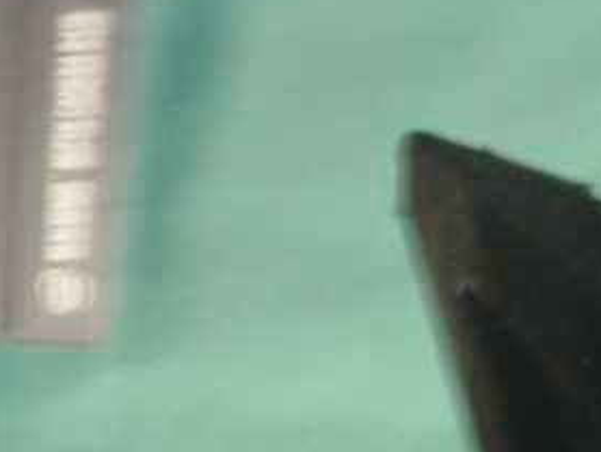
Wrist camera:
- the surface at x=318, y=37 z distance from camera (inches): 15.2
- 3D dist the surface at x=59, y=72 to the surface at x=187, y=145 (inches): 4.3
- the surface at x=59, y=72/the surface at x=327, y=396 closer to camera: surface at x=59, y=72
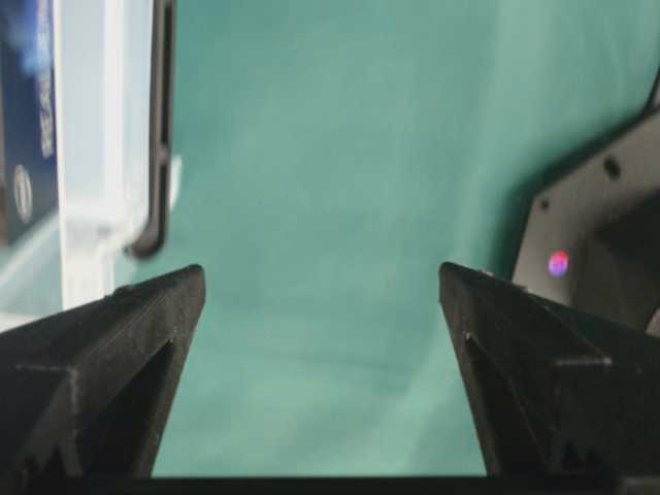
- the surface at x=460, y=386 z distance from camera (inches): 17.2
- 3D dist the surface at x=460, y=386 to the surface at x=579, y=337 (inches): 13.6
- the surface at x=579, y=337/the surface at x=517, y=169 closer to camera: surface at x=579, y=337
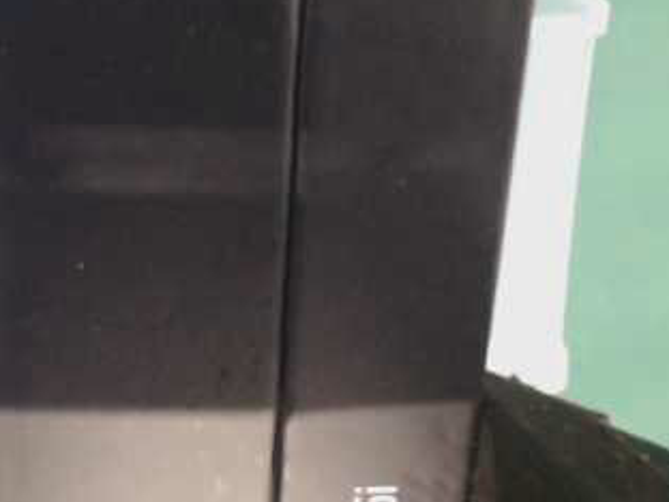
- the surface at x=279, y=7 z distance from camera (inches): 4.8
- 3D dist the surface at x=427, y=181 to the surface at x=35, y=325 (inches): 1.6
- the surface at x=427, y=181/the surface at x=667, y=412 closer to camera: surface at x=427, y=181
